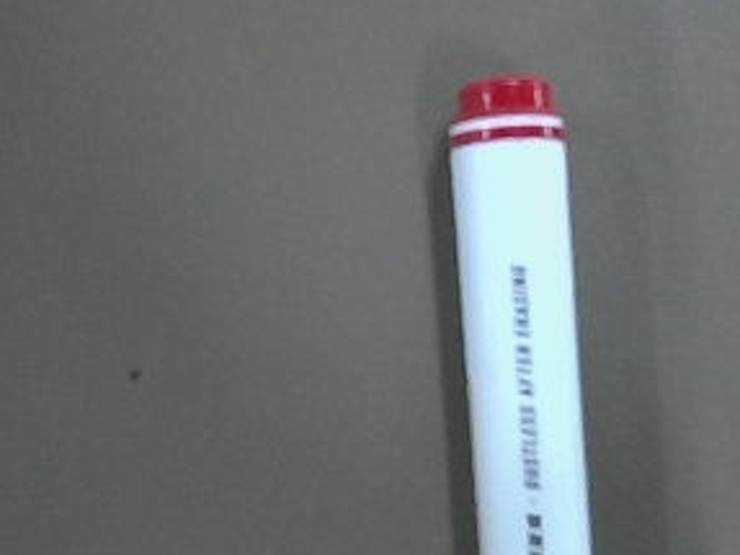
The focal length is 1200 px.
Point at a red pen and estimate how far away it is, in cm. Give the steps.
Position in the image: (532, 533)
Edge pixels: (475, 502), (588, 494)
Span in pixels = sqrt((588 - 475)**2 + (502 - 494)**2) = 113 px
Real span ~ 1.5 cm
Depth = focal length * real span / span in pixels = 1200 * 1.5 / 113 = 15.9 cm
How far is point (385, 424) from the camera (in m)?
0.172
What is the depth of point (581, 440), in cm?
16.4
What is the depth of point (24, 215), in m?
0.171
